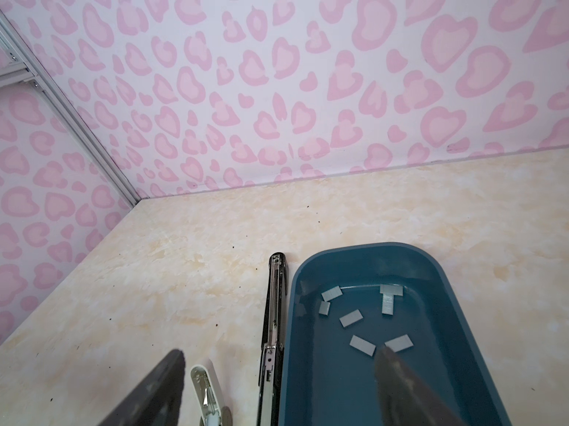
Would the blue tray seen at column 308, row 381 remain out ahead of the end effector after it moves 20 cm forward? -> Nope.
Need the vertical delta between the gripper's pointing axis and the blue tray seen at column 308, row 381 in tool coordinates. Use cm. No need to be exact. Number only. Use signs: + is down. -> 18
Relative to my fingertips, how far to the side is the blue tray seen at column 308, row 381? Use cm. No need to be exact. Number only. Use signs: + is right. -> 4
